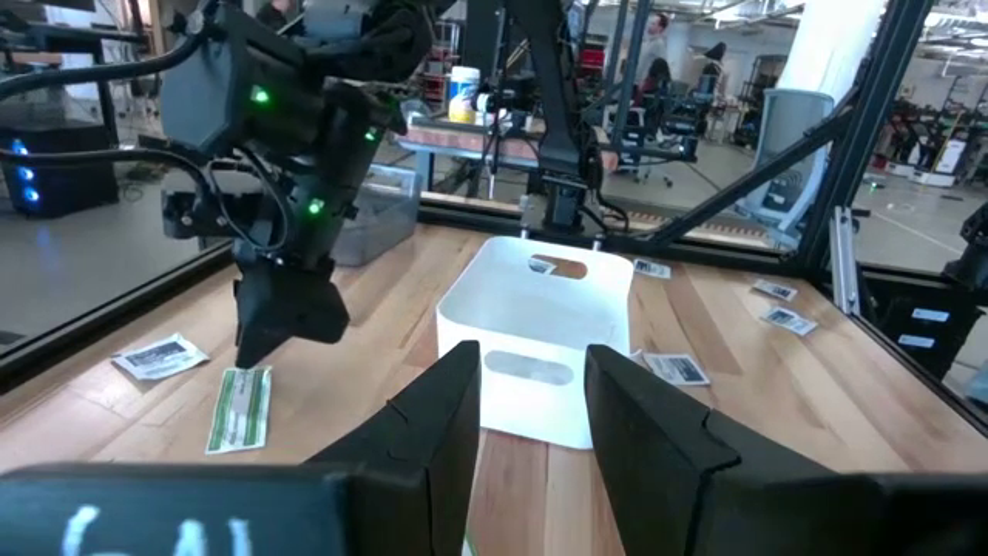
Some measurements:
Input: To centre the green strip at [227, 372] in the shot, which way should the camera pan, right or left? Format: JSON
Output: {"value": "left"}
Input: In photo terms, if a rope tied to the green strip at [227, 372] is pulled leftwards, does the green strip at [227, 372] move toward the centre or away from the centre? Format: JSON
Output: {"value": "away from the centre"}
